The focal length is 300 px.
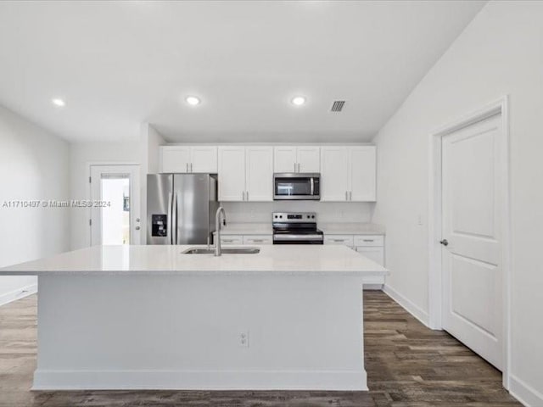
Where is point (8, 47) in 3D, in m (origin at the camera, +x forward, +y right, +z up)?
(2.80, -2.45, 1.45)

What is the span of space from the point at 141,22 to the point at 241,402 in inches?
119

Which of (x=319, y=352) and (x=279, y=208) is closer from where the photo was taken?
(x=319, y=352)

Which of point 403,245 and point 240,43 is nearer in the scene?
point 240,43

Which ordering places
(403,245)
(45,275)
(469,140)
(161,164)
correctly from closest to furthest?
1. (45,275)
2. (469,140)
3. (403,245)
4. (161,164)

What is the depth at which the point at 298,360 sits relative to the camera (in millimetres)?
2062

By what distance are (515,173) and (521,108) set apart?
424 millimetres

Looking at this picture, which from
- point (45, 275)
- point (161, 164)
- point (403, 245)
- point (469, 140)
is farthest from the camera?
point (161, 164)

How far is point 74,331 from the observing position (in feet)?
6.82

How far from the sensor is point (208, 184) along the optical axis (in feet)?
13.3

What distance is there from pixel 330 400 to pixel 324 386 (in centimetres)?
12

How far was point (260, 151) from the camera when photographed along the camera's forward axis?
4.56m

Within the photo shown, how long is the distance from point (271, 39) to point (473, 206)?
2319 millimetres

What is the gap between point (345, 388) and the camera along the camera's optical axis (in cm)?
203

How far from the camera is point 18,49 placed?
2820mm

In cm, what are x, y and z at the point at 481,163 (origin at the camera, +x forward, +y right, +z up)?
(248, 174, 33)

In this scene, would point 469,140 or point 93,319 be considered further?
point 469,140

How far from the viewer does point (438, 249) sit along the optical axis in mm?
3031

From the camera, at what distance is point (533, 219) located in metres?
1.86

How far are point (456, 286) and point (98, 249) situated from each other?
10.7 ft

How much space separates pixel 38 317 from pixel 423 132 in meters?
3.79

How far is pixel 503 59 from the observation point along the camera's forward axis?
2127mm

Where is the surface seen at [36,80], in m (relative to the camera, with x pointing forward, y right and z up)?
(3.27, -2.57, 1.34)
